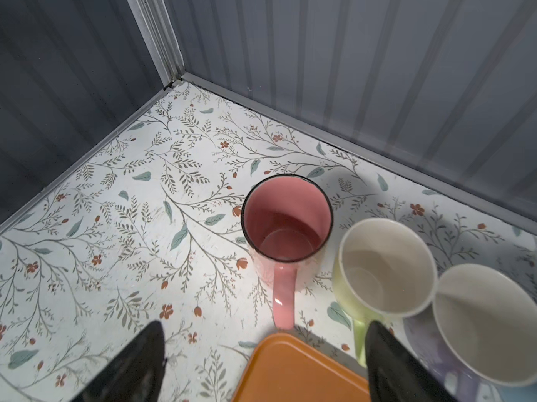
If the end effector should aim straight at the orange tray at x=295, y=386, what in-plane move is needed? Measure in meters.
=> Adjust 0.033m to the right and 0.204m down.
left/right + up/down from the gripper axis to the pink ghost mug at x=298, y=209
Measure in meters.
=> It's 0.040m to the right and 0.070m down.
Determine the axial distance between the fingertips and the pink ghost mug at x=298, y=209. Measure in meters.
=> Approx. 0.196m.
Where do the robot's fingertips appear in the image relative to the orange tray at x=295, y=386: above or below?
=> The robot's fingertips appear above the orange tray at x=295, y=386 in the image.
